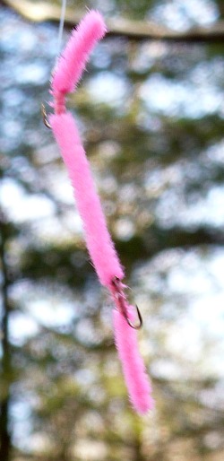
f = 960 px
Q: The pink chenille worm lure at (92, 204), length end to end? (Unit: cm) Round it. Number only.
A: 8
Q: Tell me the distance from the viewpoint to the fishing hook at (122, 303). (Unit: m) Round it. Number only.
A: 0.21
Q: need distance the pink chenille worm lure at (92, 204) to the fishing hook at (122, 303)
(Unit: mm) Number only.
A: 22
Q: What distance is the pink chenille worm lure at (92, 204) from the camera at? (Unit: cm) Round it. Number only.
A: 21
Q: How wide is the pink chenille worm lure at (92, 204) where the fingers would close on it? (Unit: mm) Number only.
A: 5
